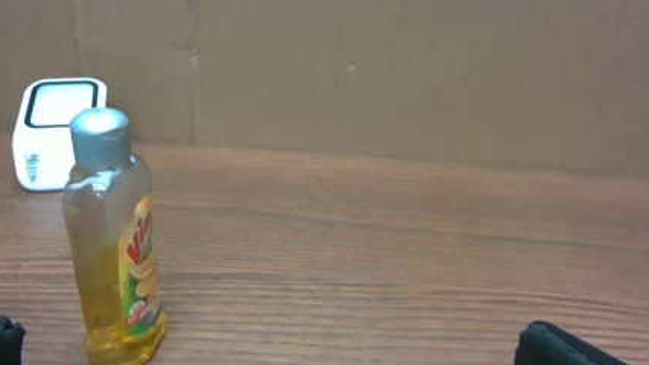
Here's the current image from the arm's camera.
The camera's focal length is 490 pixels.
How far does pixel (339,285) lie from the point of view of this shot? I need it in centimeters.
40.7 cm
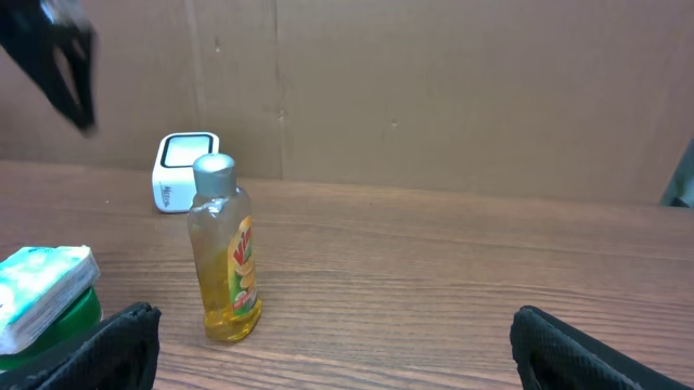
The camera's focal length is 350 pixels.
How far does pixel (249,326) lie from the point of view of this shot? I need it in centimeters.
31.9 cm
